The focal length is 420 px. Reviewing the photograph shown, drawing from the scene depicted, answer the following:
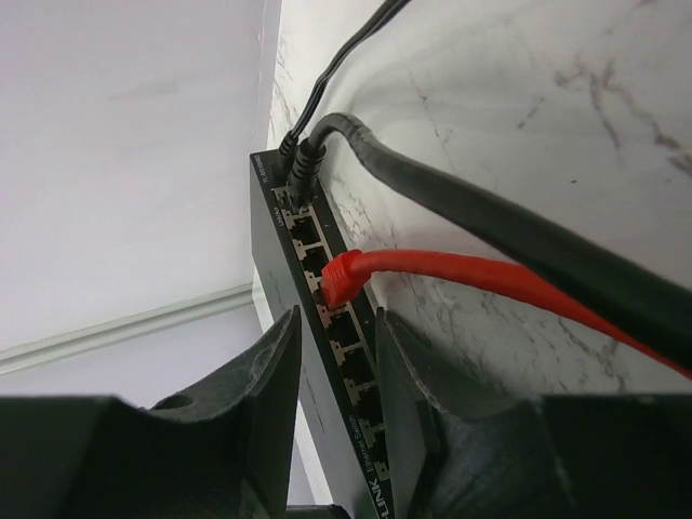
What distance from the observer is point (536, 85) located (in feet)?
0.219

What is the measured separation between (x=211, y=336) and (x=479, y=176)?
64.7 centimetres

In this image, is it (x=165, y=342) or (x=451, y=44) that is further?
(x=165, y=342)

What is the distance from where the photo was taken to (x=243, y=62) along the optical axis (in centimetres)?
22.3

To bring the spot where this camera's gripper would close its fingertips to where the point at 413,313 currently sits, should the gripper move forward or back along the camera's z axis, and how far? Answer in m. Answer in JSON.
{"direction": "back", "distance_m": 0.018}

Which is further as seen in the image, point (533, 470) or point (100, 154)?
point (100, 154)

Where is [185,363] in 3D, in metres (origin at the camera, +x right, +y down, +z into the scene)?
(-0.245, 0.160, 0.651)

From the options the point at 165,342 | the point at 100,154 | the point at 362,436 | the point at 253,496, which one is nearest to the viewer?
the point at 253,496

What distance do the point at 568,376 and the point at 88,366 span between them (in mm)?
698

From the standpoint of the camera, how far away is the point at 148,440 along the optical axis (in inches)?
1.58

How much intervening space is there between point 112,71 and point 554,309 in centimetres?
21.8

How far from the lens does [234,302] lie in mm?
674

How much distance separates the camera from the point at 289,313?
0.139m

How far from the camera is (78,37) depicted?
0.575 feet

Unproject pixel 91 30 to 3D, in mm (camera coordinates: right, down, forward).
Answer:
(-105, -96, 174)

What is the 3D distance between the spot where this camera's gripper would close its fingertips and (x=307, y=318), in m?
0.015

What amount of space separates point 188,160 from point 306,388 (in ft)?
0.592

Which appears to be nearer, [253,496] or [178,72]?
[253,496]

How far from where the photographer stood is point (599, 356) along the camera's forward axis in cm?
6.9

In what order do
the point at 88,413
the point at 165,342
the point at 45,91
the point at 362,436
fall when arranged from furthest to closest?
the point at 165,342 → the point at 45,91 → the point at 362,436 → the point at 88,413

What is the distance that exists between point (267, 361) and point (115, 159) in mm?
223

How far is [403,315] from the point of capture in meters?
0.138

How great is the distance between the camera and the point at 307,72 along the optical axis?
0.165m

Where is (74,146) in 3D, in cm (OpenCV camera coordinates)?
(-15.2, -6.4, 23.6)

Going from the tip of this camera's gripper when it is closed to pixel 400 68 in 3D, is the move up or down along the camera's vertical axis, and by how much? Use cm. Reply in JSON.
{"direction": "up", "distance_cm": 6.7}

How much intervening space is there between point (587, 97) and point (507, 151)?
0.060 feet

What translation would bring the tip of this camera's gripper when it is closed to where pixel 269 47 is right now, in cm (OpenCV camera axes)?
(-3.4, -12.4, 5.5)
